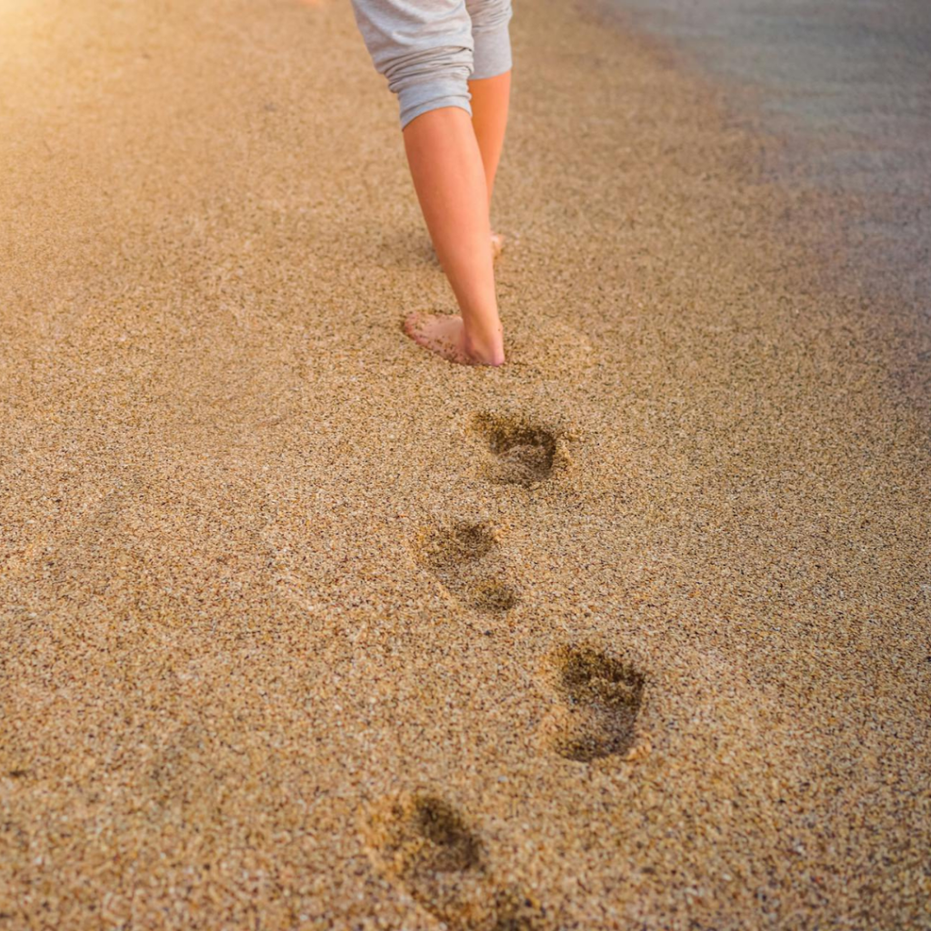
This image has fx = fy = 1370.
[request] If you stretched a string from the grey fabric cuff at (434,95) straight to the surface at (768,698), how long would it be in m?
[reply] approximately 0.9m
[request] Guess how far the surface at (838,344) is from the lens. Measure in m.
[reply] approximately 2.2m
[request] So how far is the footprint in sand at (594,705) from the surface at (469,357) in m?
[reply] approximately 0.6m
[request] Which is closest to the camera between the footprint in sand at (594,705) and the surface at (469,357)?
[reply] the footprint in sand at (594,705)
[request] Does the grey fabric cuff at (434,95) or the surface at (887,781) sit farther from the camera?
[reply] the grey fabric cuff at (434,95)
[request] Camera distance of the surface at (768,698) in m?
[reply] approximately 1.6m
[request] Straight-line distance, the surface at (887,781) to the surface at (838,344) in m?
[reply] approximately 0.9m
